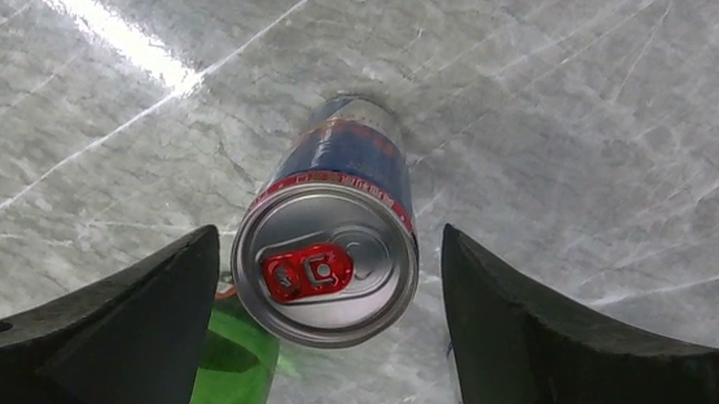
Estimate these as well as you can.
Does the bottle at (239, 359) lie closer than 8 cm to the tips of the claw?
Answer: Nope.
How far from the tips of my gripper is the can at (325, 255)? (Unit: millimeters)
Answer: About 13 mm.
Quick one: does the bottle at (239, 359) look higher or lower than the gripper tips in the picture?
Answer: Lower.
